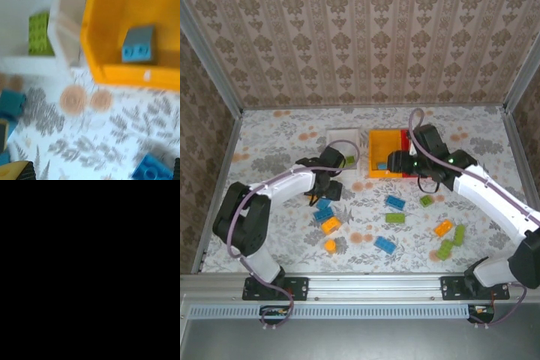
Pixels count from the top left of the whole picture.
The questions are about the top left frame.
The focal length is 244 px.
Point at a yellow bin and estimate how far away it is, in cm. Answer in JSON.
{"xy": [112, 4], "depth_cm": 29.2}
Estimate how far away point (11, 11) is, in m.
0.35
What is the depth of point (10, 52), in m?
0.35
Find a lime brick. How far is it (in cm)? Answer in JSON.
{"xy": [40, 32], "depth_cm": 34.4}
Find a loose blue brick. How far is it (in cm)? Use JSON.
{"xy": [157, 179], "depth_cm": 25.2}
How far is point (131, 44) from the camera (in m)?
0.27
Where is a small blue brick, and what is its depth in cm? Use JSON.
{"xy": [138, 43], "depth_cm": 26.5}
